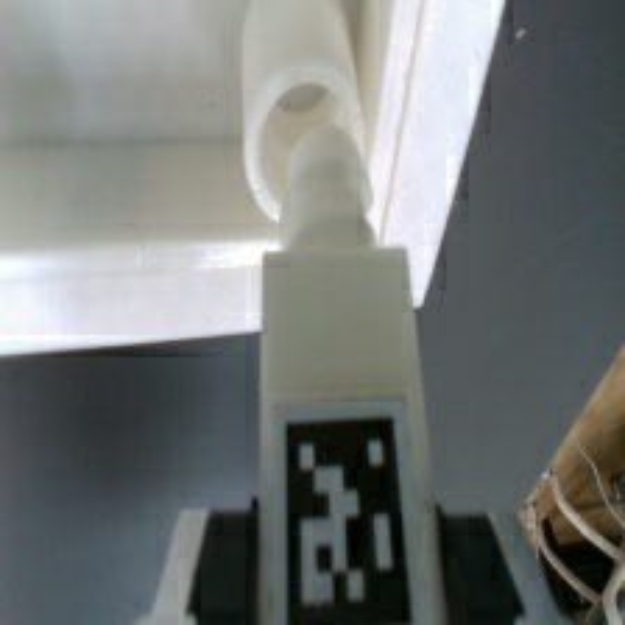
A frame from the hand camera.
Operator: So is the spot at (76, 160) further from the camera than 30 centimeters, would you say? Format: JSON
Robot: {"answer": false}
Operator: Please report the distance between the lens and the spot at (531, 352). Measure in centimeters. Format: JSON
Robot: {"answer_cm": 24.3}
Operator: Between the spot at (62, 235) and the spot at (531, 352), how far is it? Measure in centimeters. Format: JSON
Robot: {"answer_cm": 22.5}
Operator: How far does the spot at (87, 534) lie from the point of view of this shot? Measure in centimeters. Format: JSON
Robot: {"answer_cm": 27.2}
Operator: What distance separates the spot at (62, 235) from the camera? Measure in centimeters. Format: JSON
Robot: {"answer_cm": 13.0}
Operator: What's the depth of the spot at (355, 113) in this frame? Measure in centimeters. Format: JSON
Robot: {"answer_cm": 12.0}
